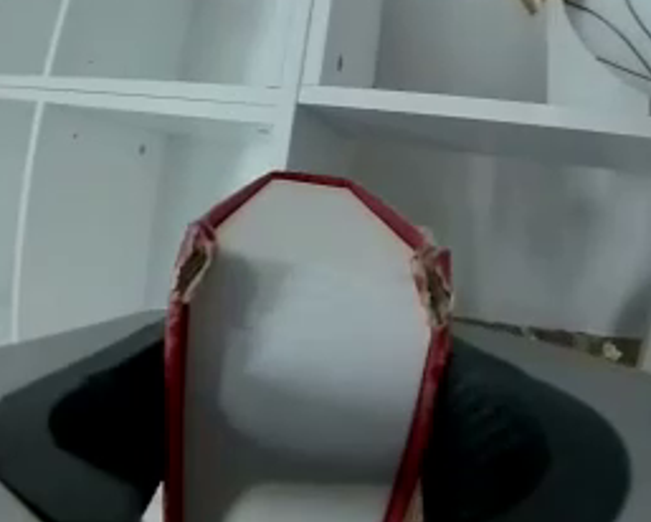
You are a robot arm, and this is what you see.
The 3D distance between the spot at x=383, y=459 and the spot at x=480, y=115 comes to 9.1 in.
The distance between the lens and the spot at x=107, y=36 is 16.3 in.
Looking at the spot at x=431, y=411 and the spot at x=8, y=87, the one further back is the spot at x=8, y=87.
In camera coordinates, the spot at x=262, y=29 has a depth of 20.9 in.
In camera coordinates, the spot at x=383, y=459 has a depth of 4.2 in.
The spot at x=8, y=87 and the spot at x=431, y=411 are 23.1 in apart.
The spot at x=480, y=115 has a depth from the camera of 9.9 in.
